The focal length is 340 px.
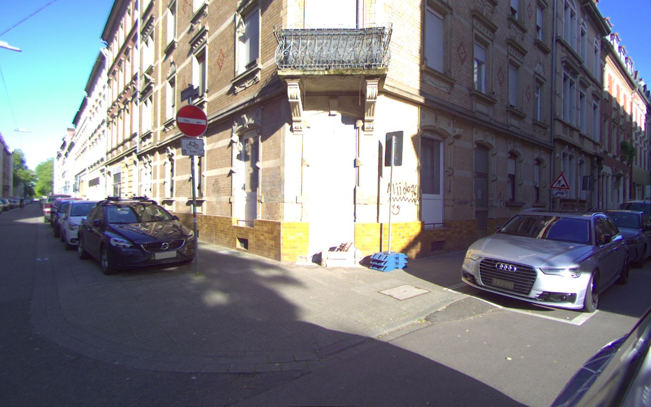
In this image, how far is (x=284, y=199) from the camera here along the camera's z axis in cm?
811

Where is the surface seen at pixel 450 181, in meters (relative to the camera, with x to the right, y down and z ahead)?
(3.83, -0.50, 9.94)

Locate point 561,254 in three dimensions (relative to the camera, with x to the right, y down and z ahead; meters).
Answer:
(3.56, 0.78, 4.99)

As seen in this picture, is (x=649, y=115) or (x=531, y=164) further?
(x=649, y=115)

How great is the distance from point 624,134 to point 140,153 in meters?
35.4

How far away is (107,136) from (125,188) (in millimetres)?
8903

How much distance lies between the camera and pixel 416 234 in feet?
28.2

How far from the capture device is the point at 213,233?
1117cm

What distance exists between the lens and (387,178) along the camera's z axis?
8.02m

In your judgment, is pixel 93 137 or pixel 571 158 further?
pixel 93 137

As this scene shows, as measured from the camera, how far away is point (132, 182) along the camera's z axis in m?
21.6

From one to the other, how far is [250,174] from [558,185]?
13.8 m

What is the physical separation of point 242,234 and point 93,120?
38.7 metres

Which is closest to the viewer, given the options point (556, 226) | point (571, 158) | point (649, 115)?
point (556, 226)

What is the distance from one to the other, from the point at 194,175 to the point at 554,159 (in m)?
15.9

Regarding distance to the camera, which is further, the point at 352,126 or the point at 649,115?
the point at 649,115

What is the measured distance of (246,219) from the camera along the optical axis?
9670mm

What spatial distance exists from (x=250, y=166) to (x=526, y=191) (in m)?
11.0

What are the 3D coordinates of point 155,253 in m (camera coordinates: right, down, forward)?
(-3.29, 1.02, 6.67)

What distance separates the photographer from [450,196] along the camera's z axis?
988 centimetres

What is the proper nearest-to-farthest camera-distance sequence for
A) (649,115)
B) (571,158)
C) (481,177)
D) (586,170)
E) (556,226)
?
(556,226) → (481,177) → (571,158) → (586,170) → (649,115)

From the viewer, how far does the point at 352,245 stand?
788 centimetres

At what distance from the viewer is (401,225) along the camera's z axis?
820cm
